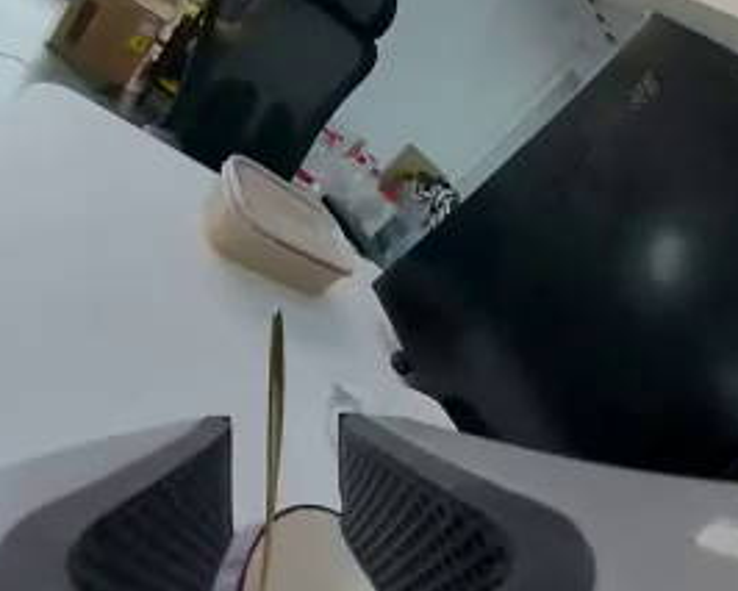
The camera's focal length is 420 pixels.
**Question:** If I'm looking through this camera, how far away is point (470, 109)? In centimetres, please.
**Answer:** 316.6 centimetres

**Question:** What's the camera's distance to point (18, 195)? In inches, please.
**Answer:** 8.5 inches

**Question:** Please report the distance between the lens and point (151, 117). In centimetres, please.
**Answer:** 180.5 centimetres

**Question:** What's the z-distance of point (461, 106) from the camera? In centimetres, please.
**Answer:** 311.8 centimetres

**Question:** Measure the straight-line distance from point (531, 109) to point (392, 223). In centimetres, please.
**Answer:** 164.6 centimetres

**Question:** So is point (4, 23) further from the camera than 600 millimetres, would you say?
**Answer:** yes

